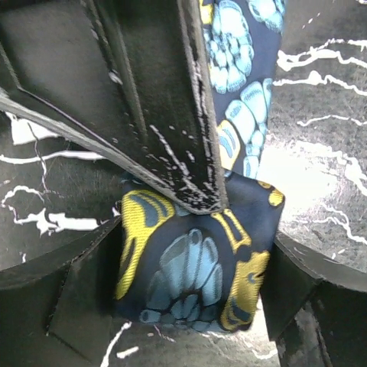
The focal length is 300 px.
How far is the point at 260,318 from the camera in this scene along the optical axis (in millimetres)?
156

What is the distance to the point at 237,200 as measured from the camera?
0.345 feet

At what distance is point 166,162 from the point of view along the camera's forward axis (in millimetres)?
86

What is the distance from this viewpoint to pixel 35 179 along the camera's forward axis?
15.3cm

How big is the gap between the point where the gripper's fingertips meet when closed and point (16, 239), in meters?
0.09

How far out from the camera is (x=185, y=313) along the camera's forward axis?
10.5 cm

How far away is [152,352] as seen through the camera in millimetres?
151

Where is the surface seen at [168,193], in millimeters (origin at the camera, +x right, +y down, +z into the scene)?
(-5, 3, 95)

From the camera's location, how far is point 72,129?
88mm

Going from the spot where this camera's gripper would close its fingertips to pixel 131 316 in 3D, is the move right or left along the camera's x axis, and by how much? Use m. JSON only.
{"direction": "left", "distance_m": 0.021}

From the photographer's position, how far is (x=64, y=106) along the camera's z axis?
0.279 feet

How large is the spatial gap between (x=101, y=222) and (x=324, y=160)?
125 mm

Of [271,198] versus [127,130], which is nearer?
[127,130]

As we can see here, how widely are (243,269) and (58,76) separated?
0.08m

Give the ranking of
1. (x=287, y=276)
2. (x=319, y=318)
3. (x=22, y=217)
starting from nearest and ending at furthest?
(x=319, y=318), (x=287, y=276), (x=22, y=217)

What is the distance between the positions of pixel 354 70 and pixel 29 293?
0.615 feet

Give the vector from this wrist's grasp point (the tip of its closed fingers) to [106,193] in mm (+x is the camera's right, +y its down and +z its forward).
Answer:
(-42, -16, 5)

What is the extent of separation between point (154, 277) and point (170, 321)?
0.70 inches

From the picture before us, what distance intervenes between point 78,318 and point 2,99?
0.07m

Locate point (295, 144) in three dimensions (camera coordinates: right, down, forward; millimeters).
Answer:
(61, -22, 161)

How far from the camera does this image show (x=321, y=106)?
0.16 m

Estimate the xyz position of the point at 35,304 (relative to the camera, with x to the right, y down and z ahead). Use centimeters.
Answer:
(-3.2, 2.6, 6.5)

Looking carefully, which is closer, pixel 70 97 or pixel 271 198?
pixel 70 97

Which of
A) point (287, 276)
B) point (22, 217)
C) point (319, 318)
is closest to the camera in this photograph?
point (319, 318)

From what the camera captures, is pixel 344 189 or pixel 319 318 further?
pixel 344 189

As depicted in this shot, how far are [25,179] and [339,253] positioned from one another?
17.0 centimetres

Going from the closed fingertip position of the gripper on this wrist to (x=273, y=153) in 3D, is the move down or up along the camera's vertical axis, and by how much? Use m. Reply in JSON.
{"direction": "up", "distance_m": 0.037}
